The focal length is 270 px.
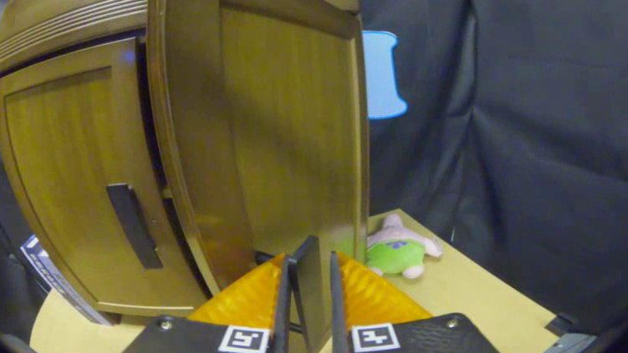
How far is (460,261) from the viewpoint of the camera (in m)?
0.57

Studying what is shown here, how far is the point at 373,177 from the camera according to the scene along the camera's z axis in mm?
864

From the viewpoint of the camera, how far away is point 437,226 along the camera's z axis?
105.8 cm

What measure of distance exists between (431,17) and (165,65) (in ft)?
3.08

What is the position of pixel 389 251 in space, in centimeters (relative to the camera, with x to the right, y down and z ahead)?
(17.1, 19.9, 57.3)

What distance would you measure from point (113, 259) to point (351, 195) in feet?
1.22

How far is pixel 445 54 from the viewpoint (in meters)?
0.75

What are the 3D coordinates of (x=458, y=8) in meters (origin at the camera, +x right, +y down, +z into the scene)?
(0.541, -0.671, 0.683)

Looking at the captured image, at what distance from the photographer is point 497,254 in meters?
0.86

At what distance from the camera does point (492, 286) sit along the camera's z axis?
46.2cm

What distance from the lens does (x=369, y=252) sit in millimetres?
599

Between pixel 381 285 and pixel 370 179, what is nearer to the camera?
pixel 381 285

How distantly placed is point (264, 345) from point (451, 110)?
100.3cm

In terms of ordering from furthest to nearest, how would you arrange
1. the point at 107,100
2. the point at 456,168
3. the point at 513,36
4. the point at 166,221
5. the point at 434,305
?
the point at 456,168 → the point at 513,36 → the point at 434,305 → the point at 166,221 → the point at 107,100

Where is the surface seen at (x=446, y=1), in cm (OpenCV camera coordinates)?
(49.4, -69.8, 67.7)

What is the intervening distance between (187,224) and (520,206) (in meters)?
1.00

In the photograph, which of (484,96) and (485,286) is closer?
(485,286)

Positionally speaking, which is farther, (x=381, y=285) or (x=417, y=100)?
(x=417, y=100)

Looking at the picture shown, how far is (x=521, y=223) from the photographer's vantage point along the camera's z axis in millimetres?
736

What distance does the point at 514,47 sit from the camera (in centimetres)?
60.4

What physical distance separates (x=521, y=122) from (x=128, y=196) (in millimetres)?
1014

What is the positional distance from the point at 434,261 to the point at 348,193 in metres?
0.41

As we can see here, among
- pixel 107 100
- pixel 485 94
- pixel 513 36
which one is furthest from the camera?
pixel 485 94
